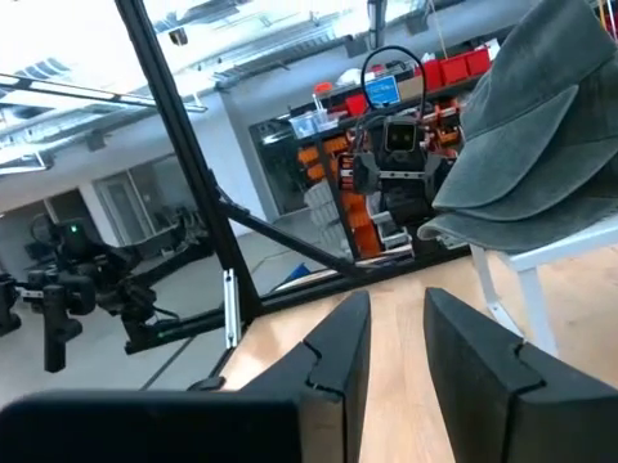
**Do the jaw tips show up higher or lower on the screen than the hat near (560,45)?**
In the image, the jaw tips appear lower than the hat near (560,45).

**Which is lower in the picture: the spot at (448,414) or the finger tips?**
In the picture, the spot at (448,414) appears lower than the finger tips.

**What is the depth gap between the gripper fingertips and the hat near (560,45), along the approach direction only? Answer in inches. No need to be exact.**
I'd say 10 inches.

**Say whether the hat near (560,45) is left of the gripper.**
no

